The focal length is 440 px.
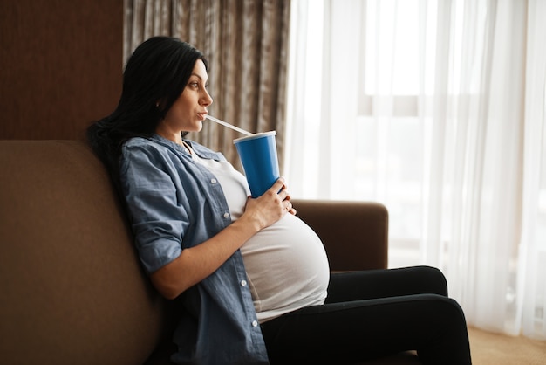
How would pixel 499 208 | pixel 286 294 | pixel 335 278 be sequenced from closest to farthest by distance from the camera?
pixel 286 294 → pixel 335 278 → pixel 499 208

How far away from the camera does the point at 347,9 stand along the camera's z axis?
2.28 metres

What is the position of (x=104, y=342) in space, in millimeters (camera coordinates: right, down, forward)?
(-304, 289, 799)

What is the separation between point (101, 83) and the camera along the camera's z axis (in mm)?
1374

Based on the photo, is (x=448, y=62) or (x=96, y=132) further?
(x=448, y=62)

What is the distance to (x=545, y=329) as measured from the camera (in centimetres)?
207

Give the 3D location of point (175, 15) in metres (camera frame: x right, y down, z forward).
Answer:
(-0.52, -0.89, 2.35)

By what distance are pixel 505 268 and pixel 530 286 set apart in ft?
0.46

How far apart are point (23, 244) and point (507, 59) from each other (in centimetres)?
212

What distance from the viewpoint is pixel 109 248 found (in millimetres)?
878

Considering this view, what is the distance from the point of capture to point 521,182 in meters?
2.10

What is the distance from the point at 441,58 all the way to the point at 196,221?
1.65m

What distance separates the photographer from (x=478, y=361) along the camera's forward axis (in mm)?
1814

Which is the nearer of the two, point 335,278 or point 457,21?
point 335,278

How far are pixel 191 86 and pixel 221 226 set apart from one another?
0.39 m

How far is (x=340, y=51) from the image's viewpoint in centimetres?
230

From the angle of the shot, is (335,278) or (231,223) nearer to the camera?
(231,223)

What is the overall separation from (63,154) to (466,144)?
1828 millimetres

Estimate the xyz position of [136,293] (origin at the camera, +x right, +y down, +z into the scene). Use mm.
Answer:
(-279, 228, 906)

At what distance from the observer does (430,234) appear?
87.7 inches

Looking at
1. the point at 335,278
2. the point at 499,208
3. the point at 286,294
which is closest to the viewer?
the point at 286,294

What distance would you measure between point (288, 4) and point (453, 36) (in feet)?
2.68

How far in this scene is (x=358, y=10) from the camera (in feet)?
7.47
